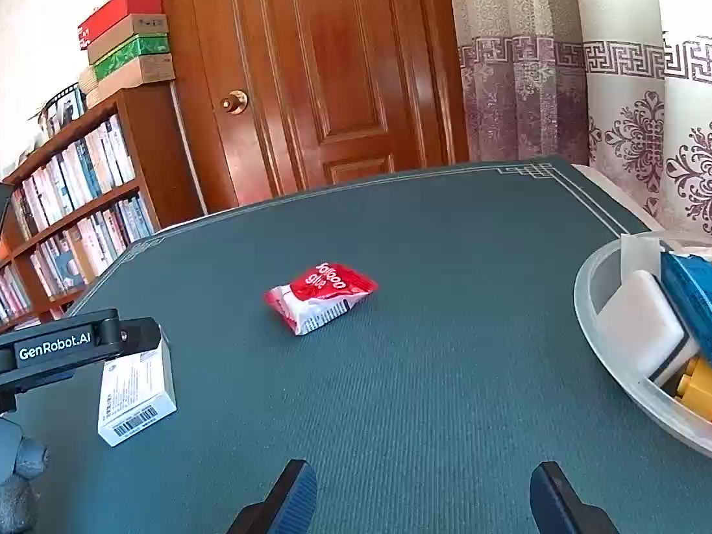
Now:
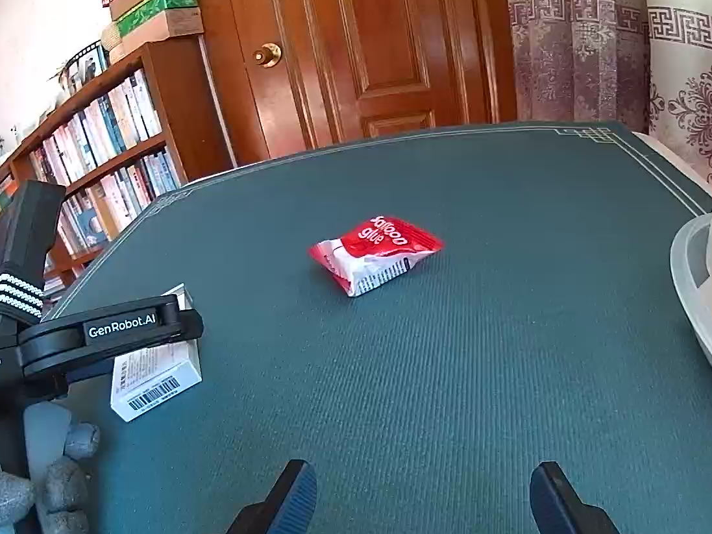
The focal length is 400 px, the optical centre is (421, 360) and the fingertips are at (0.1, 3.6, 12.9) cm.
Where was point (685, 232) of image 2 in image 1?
[595, 257]
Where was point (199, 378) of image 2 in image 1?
[174, 407]
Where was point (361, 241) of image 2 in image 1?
[307, 286]
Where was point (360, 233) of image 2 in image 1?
[306, 279]
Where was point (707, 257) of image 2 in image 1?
[621, 277]
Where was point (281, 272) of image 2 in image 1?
[241, 315]
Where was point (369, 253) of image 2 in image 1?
[313, 296]
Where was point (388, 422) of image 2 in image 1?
[337, 443]
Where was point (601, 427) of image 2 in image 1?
[505, 434]
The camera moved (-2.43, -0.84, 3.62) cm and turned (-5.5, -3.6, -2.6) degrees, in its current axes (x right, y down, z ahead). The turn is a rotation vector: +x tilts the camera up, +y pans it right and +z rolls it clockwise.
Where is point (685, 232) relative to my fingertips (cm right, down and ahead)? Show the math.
In image 1: (595, 257)
Lens distortion: too large to triangulate
Estimated depth ≈ 19.7 cm
Right of the camera ≈ 16.3 cm
Down from the camera ≈ -7.8 cm
Offset = (right, down, depth) - fingertips = (16.3, -7.8, 19.7) - (0.1, 3.6, 12.9) = (16.2, -11.4, 6.8) cm
Between the fingers? no
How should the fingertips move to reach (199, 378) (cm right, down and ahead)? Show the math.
In image 1: (174, 407)
Lens distortion: too large to triangulate
Estimated depth ≈ 21.5 cm
Right of the camera ≈ -13.4 cm
Down from the camera ≈ 1.1 cm
Offset = (right, down, depth) - fingertips = (-13.4, 1.1, 21.5) - (0.1, 3.6, 12.9) = (-13.5, -2.5, 8.6) cm
Between the fingers? no
